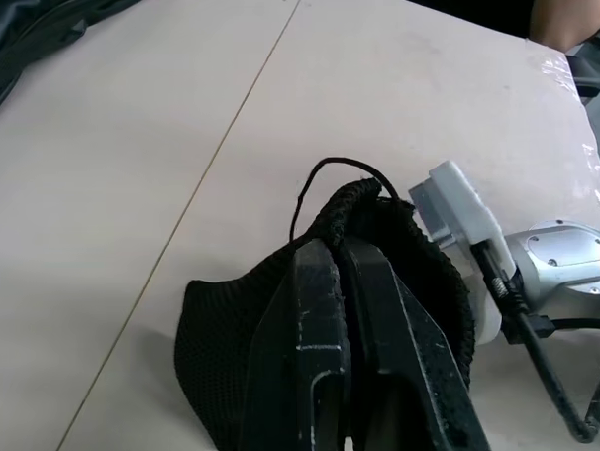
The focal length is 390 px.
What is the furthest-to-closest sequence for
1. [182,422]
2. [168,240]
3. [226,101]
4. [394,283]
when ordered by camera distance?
[226,101], [168,240], [182,422], [394,283]

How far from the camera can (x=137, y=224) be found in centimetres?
26.9

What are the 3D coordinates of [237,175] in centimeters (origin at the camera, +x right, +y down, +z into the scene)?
(-5.0, -4.0, 31.2)

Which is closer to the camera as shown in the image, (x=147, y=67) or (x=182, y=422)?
(x=182, y=422)

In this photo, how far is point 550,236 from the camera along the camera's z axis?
213 millimetres

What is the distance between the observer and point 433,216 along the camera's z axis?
7.17 inches

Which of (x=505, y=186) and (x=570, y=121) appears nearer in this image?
(x=505, y=186)

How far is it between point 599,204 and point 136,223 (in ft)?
1.375

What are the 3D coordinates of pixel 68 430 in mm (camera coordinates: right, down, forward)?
(-117, 104, 193)

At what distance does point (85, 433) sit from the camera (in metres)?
0.193

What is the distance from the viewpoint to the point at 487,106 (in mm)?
440

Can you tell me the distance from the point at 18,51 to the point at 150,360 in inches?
10.01

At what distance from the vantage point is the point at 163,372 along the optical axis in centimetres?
21.7

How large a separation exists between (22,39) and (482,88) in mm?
462

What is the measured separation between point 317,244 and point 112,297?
194 mm

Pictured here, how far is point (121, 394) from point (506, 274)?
0.681 feet

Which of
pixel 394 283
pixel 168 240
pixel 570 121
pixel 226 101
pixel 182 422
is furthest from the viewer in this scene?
pixel 570 121

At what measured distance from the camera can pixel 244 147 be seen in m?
0.332

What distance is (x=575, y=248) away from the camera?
20.8 cm

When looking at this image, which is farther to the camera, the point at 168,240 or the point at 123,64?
the point at 123,64

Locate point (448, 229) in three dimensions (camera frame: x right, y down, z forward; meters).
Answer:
(0.066, 0.002, 0.175)

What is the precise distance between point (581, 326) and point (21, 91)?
431 millimetres

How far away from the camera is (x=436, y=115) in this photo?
410mm
